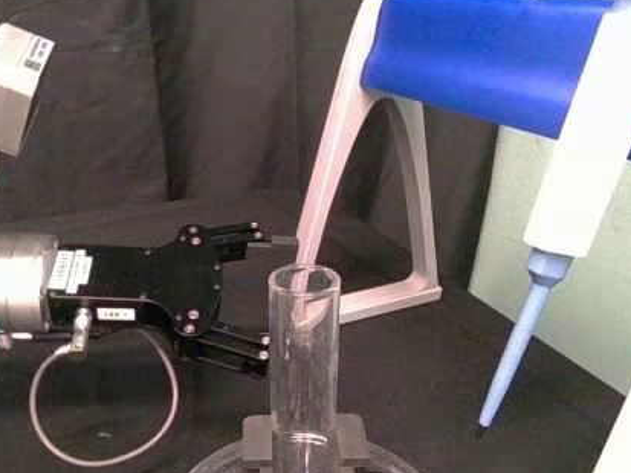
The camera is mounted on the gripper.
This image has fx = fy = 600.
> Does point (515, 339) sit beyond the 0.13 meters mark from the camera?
yes
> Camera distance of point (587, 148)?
about 0.264 meters
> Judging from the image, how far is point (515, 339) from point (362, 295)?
about 0.254 meters
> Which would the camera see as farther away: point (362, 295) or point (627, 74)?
point (362, 295)
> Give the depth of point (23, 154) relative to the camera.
about 0.689 meters
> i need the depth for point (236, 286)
about 0.576 meters
